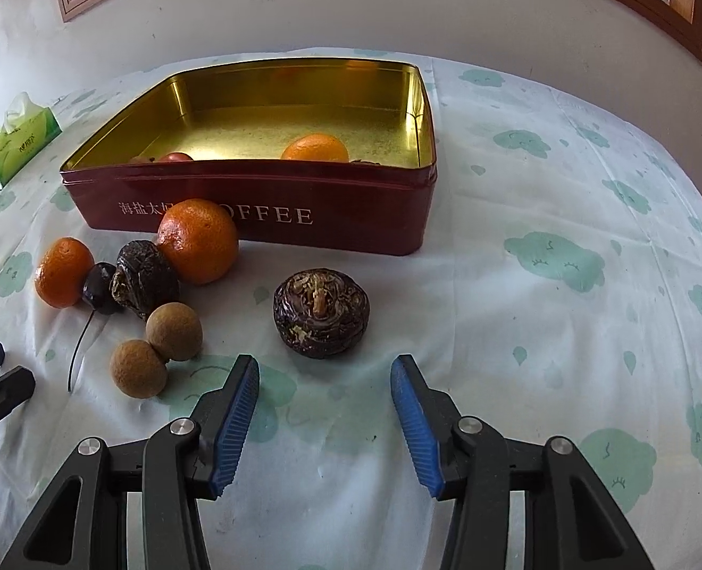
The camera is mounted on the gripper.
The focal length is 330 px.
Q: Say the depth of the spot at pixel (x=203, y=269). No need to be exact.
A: 0.14 metres, roughly.
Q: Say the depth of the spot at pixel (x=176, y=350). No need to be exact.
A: 0.12 metres, roughly.
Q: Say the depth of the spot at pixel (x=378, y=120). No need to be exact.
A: 0.25 metres, roughly.
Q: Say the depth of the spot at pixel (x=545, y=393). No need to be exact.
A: 0.12 metres, roughly.
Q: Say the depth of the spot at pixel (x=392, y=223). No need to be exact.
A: 0.15 metres, roughly.
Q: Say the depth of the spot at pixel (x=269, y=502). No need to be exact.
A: 0.10 metres, roughly.
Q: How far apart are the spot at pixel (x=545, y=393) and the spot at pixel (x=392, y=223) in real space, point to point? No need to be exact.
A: The distance is about 0.11 metres.
